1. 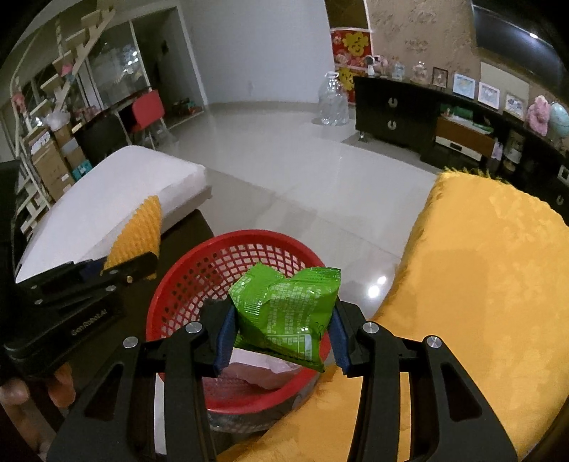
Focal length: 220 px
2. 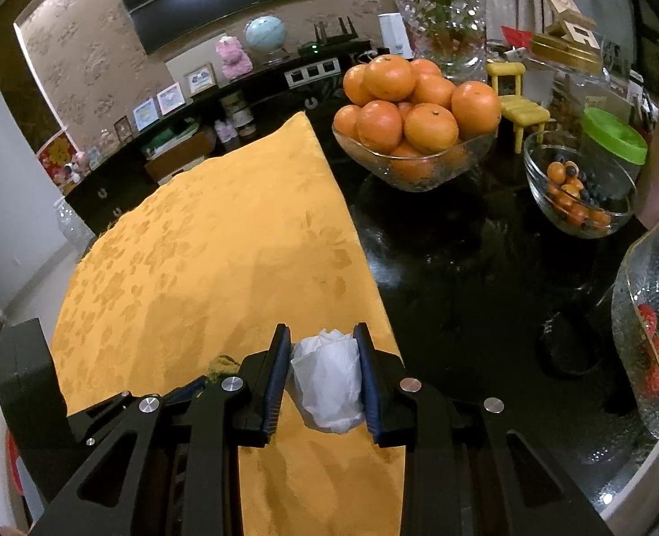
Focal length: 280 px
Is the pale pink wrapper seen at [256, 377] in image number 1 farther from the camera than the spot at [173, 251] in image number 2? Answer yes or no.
No

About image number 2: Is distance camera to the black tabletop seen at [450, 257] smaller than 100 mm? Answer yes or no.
No

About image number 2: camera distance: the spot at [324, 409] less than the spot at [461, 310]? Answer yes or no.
Yes

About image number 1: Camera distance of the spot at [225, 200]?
1058 mm

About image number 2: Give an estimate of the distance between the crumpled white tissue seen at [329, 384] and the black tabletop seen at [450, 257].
171 mm

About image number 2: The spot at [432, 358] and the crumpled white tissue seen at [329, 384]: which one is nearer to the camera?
The crumpled white tissue seen at [329, 384]

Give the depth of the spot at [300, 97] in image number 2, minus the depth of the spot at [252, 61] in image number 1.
-867 mm

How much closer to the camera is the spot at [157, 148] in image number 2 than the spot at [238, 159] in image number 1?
299 mm

